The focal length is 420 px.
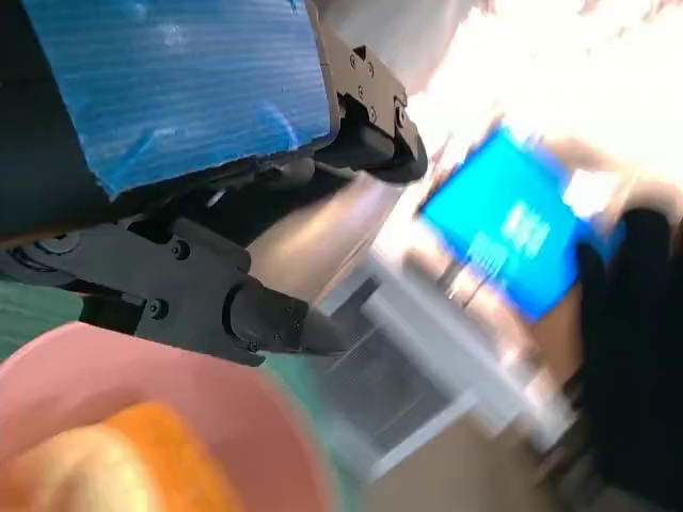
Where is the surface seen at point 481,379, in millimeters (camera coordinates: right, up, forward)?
(361, -307, 1063)

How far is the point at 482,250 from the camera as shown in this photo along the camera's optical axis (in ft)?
3.723

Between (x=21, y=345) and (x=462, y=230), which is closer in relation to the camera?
(x=21, y=345)

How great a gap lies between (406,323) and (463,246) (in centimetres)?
26.2

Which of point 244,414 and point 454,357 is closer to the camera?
point 244,414

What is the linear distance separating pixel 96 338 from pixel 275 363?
0.290 m

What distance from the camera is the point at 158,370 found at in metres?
0.270

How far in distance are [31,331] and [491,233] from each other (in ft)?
3.401

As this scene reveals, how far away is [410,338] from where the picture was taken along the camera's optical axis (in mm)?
1101

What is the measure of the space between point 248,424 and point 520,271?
103.2 cm

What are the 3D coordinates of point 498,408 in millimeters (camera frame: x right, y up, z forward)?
(412, -388, 1080)

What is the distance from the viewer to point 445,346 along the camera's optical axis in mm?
1066

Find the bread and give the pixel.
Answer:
(140, 460)

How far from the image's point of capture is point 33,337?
29.9 cm

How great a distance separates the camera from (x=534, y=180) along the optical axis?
1.071 m

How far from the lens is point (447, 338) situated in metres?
1.056

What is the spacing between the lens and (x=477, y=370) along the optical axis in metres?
1.059
